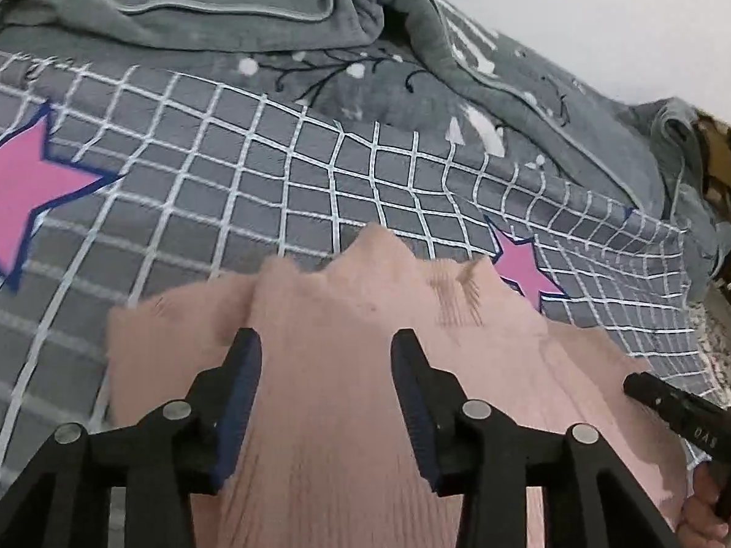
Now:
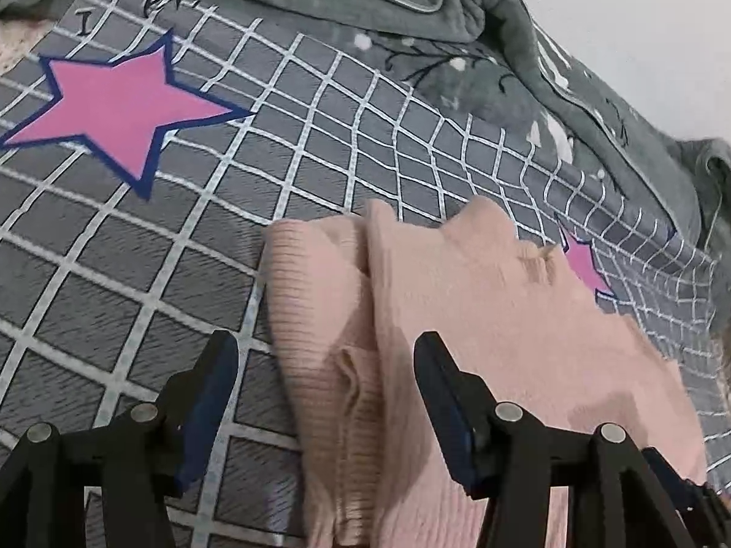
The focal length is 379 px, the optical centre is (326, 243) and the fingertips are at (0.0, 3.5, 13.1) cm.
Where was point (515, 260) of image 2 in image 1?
[425, 288]
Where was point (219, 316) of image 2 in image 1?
[73, 404]
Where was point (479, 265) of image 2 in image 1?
[375, 304]
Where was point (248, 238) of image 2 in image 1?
[103, 319]
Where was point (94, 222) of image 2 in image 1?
out of view
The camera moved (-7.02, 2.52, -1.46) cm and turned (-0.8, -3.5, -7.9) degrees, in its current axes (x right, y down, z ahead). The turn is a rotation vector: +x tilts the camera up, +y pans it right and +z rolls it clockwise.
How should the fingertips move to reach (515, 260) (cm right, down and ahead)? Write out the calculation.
Same point in image 1: (425, 288)
Lens distortion: too large to triangulate
Depth by eye ≈ 26.6 cm
Right of the camera ≈ 14.6 cm
Down from the camera ≈ 1.3 cm
Offset = (right, down, depth) - fingertips = (14.6, 1.3, 26.6) - (0.0, 3.5, 13.1) = (14.6, -2.2, 13.5) cm
Between the fingers? no
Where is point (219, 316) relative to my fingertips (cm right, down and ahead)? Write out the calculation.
Same point in image 1: (73, 404)
Lens distortion: too large to triangulate
Depth by eye ≈ 15.4 cm
Right of the camera ≈ -4.5 cm
Down from the camera ≈ 3.1 cm
Offset = (right, down, depth) - fingertips = (-4.5, 3.1, 15.4) - (0.0, 3.5, 13.1) = (-4.5, -0.4, 2.3) cm
Between the fingers? no
